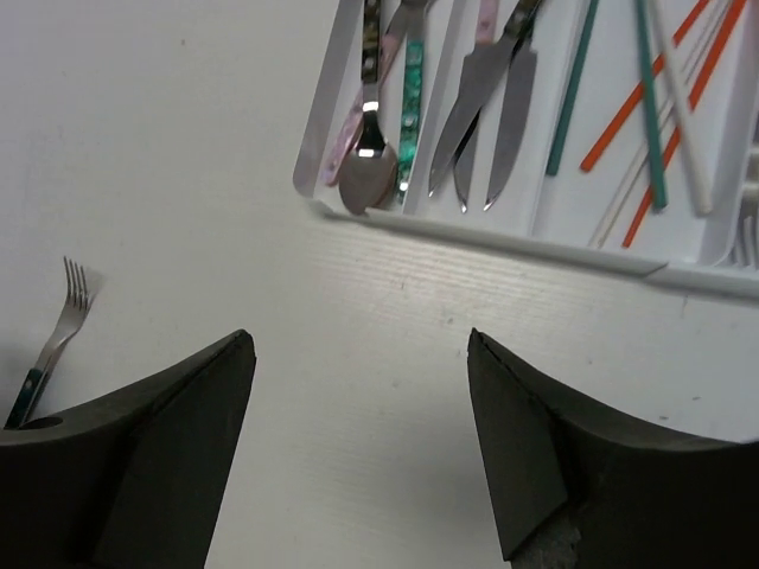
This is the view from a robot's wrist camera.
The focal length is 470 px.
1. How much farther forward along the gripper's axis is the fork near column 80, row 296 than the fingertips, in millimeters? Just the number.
157
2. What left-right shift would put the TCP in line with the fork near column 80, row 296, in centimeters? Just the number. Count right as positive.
-24.6
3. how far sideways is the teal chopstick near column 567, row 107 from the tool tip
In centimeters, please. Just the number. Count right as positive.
+13.0
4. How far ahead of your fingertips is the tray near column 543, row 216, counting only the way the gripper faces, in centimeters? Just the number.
14.9
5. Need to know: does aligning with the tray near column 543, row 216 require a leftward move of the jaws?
No
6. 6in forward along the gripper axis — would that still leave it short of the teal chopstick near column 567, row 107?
Yes
